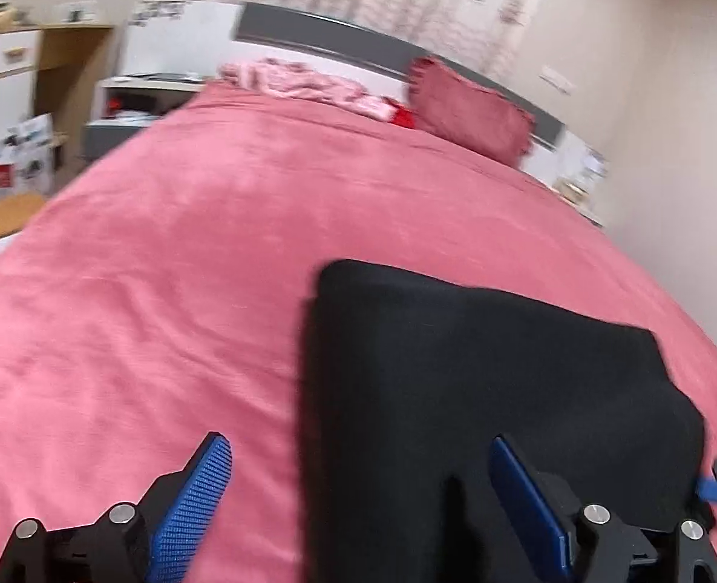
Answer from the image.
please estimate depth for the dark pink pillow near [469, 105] Around 157.1 cm.
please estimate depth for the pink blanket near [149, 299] Around 21.6 cm.
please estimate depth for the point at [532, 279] Around 44.5 cm.
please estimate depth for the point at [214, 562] Around 10.4 cm.
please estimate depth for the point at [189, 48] Around 129.2 cm.
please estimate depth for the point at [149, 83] Around 118.5 cm.
